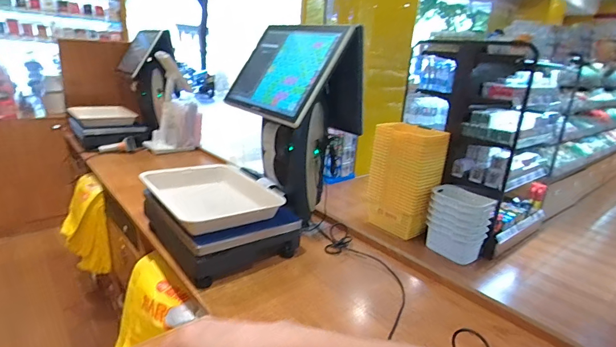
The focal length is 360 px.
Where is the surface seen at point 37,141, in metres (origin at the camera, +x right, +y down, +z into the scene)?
(-1.656, -0.194, 2.210)

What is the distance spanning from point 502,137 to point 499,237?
2.309ft

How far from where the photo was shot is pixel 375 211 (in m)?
2.886

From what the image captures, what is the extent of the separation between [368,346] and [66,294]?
6.501 feet

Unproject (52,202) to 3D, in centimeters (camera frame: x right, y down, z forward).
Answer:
(-161.7, 18.2, 228.3)

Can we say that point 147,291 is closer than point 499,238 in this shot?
Yes

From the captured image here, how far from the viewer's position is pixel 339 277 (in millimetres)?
847

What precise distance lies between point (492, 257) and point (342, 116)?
2084mm

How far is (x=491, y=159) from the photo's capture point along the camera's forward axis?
2593 millimetres

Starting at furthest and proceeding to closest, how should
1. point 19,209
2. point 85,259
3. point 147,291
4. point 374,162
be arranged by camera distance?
point 374,162 → point 19,209 → point 85,259 → point 147,291

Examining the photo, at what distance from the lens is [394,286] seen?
2.696 feet

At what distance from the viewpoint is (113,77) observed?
205.2 centimetres

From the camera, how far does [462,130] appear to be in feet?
8.458

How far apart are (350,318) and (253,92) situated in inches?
23.69

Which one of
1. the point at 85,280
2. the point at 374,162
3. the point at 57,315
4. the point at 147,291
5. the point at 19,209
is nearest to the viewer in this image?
the point at 147,291

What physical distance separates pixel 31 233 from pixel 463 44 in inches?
123.48

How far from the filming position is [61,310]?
5.471 ft

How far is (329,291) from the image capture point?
0.800 m

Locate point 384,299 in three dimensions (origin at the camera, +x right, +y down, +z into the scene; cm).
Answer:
(16.1, 26.6, 76.3)

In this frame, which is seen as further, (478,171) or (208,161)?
(478,171)

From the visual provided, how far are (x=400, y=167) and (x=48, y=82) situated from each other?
2426 mm

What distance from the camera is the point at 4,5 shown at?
201.9 centimetres

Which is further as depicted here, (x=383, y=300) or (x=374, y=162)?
(x=374, y=162)
